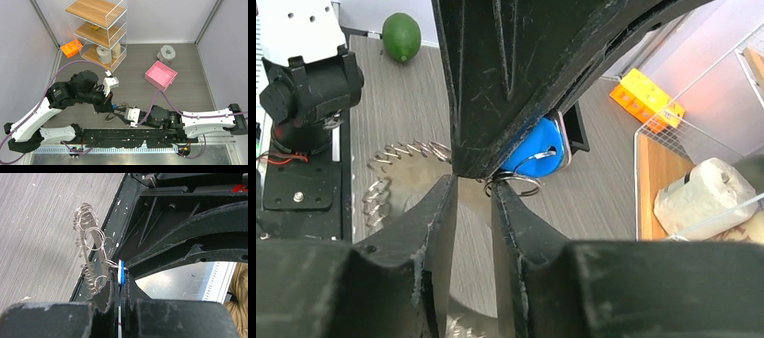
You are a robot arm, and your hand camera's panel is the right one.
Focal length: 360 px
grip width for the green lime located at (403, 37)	6.4 centimeters
